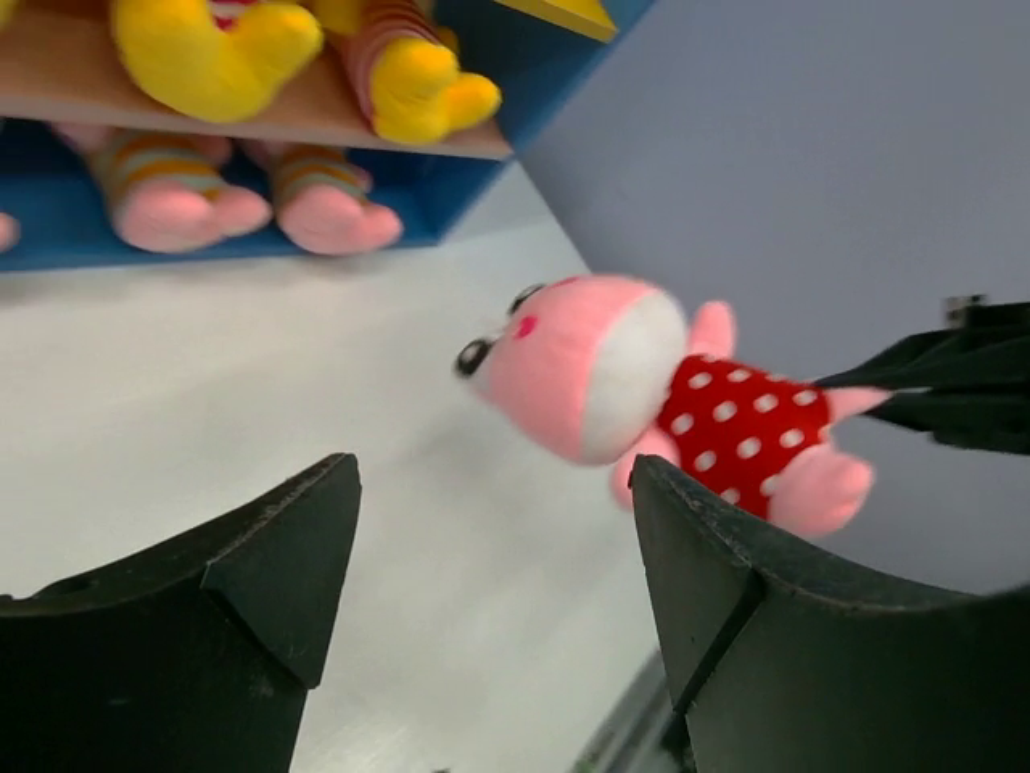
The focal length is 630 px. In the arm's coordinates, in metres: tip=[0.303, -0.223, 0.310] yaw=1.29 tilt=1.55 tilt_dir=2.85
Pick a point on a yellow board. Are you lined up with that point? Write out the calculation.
Yellow board: at (599, 23)
Spot straight below the gripper: (176, 695)
Error right in the picture ≈ 0.093 m
Error up in the picture ≈ 0.420 m
Picture right, in the arm's axes = (cos(yaw), sin(yaw)) = (cos(1.29), sin(1.29)) = (0.277, 0.961)
Picture up, in the arm's axes = (-sin(yaw), cos(yaw)) = (-0.961, 0.277)
Move = error right * picture right + error up * picture up = 0.093 * (0.277, 0.961) + 0.420 * (-0.961, 0.277) = (-0.378, 0.206) m
Goal = tip + move = (0.303, -0.223) + (-0.378, 0.206) = (-0.075, -0.017) m
Distance to move = sqrt((-0.378)^2 + 0.206^2) = 0.430 m
Lined up (within 0.02 m)? 0.430 >= 0.02, so no
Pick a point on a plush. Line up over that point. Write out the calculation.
Plush: at (596, 366)
Spot straight below the gripper: (176, 695)
Error right in the picture ≈ 0.085 m
Error up in the picture ≈ 0.106 m
Picture right, in the arm's axes = (cos(yaw), sin(yaw)) = (cos(1.29), sin(1.29)) = (0.277, 0.961)
Picture up, in the arm's axes = (-sin(yaw), cos(yaw)) = (-0.961, 0.277)
Move = error right * picture right + error up * picture up = 0.085 * (0.277, 0.961) + 0.106 * (-0.961, 0.277) = (-0.078, 0.111) m
Goal = tip + move = (0.303, -0.223) + (-0.078, 0.111) = (0.225, -0.112) m
Distance to move = sqrt((-0.078)^2 + 0.111^2) = 0.136 m
Lined up to begin with (within 0.02 m)? 0.136 >= 0.02, so no
